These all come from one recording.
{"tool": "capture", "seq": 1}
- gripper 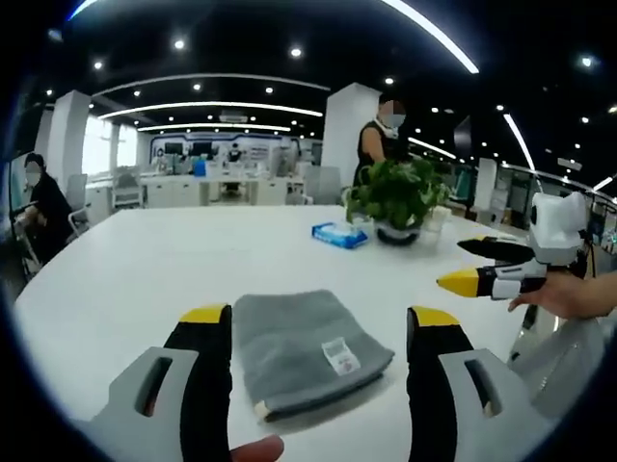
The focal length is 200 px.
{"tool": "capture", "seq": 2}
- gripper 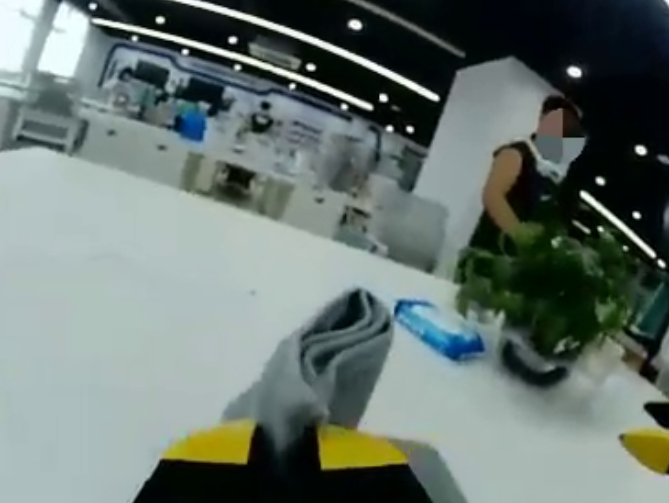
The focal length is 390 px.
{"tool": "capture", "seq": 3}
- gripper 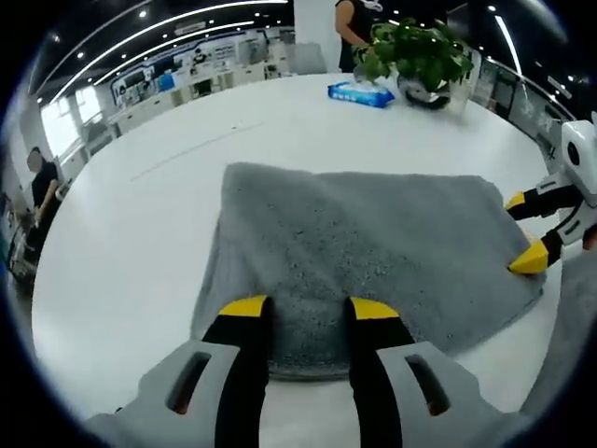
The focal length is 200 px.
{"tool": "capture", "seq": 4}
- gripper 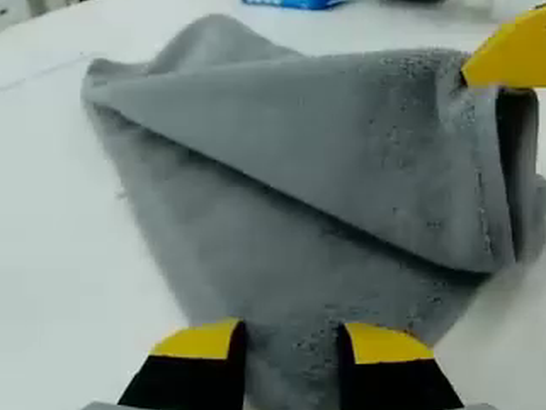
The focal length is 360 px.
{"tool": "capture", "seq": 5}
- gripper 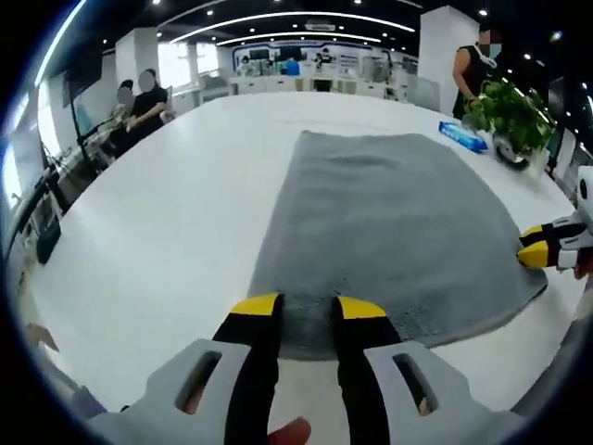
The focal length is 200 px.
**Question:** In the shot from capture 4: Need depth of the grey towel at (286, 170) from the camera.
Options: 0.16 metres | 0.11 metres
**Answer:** 0.16 metres

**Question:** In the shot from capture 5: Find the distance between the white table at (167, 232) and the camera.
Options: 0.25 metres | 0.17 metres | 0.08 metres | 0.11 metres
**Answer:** 0.17 metres

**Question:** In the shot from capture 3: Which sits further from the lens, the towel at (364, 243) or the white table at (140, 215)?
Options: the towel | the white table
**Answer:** the white table

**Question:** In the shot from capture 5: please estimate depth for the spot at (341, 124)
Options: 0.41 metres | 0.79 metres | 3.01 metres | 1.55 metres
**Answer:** 0.41 metres

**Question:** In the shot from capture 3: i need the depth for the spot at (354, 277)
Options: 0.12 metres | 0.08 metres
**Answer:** 0.12 metres

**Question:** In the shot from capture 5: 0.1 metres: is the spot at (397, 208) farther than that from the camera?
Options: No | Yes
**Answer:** Yes

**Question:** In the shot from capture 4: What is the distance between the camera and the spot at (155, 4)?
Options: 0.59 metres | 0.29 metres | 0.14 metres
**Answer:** 0.59 metres

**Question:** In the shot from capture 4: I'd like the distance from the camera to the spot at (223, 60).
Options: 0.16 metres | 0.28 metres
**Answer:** 0.28 metres

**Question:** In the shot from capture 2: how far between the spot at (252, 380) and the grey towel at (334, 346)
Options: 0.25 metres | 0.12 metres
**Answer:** 0.25 metres

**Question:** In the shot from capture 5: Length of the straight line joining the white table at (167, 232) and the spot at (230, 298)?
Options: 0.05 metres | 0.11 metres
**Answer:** 0.11 metres

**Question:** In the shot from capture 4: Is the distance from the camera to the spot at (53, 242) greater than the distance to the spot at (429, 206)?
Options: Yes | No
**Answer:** Yes

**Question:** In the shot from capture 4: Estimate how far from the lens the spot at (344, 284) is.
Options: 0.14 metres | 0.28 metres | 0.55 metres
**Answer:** 0.14 metres

